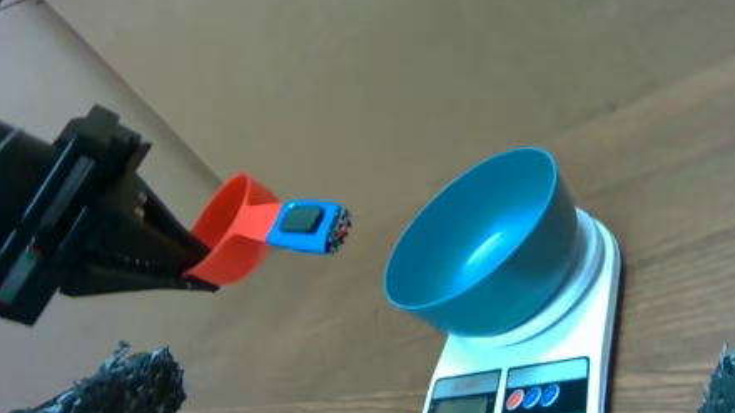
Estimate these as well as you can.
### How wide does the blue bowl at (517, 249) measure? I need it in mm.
around 137 millimetres

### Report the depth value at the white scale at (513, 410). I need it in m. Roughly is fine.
around 0.37 metres

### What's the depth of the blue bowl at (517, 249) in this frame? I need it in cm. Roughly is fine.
around 35 centimetres

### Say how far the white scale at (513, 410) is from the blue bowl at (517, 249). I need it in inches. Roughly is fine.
around 4 inches

